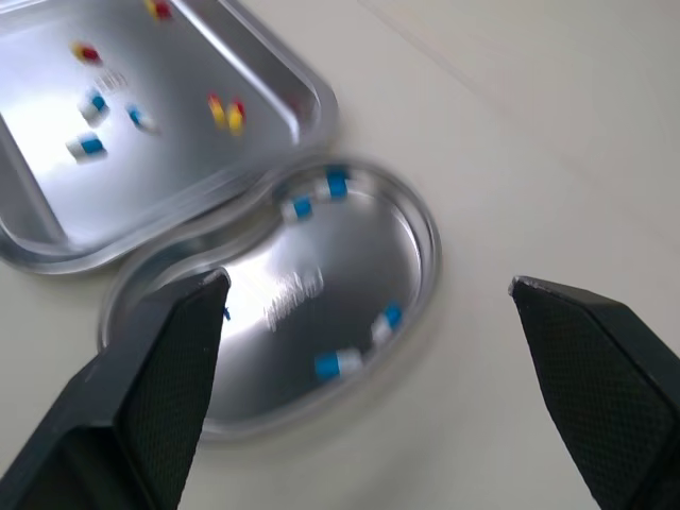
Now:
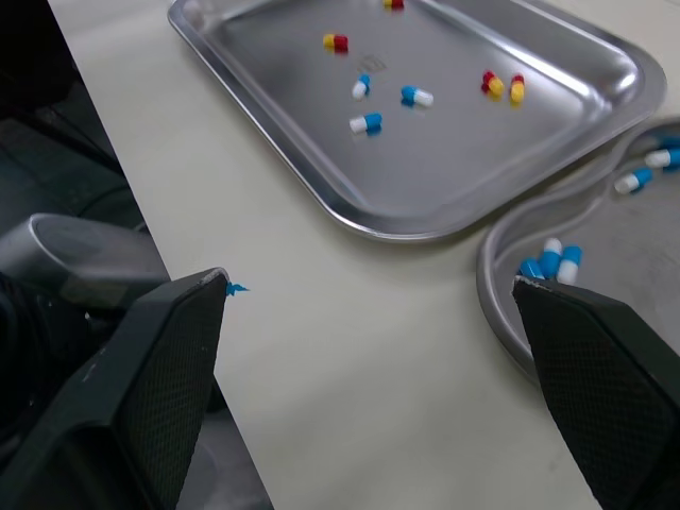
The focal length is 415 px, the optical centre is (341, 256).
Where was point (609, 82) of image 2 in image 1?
[307, 116]
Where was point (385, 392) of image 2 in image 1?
[21, 402]
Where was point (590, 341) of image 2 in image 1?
on the gripper
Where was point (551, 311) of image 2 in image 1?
on the gripper
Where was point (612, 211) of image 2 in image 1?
[269, 238]
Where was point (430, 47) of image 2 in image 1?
[178, 65]
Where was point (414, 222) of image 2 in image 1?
[67, 253]
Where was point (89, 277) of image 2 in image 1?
out of view
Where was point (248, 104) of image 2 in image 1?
out of view
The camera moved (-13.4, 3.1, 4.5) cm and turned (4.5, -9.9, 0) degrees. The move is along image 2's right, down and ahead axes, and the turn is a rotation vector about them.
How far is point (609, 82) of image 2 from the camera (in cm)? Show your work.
Match in image 1: (307, 116)
Lens distortion: small
Without the rotation = (307, 116) rotated by (-4.5, 9.9, 0) degrees = (379, 151)
Parallax in x = 379 - 609 = -230 px
Pixels from centre = 379 - 341 = 38 px
Depth = (focal length * move right - pixels from centre * move ahead) / parallax = (415 * (-13.4) - 38 * 4.5) / (-230) = (-5561 - 171) / (-230) = -5732 / (-230) = 24.9 cm
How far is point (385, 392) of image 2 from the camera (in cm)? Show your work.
Match in image 1: (21, 402)
Lens distortion: small
Without the rotation = (21, 402) rotated by (-4.5, 9.9, 0) degrees = (116, 422)
Parallax in x = 116 - 385 = -269 px
Pixels from centre = 116 - 341 = -225 px
Depth = (focal length * move right - pixels from centre * move ahead) / parallax = (415 * (-13.4) - (-225) * 4.5) / (-269) = (-5561 - (-1012.5)) / (-269) = -4548.5 / (-269) = 16.9 cm
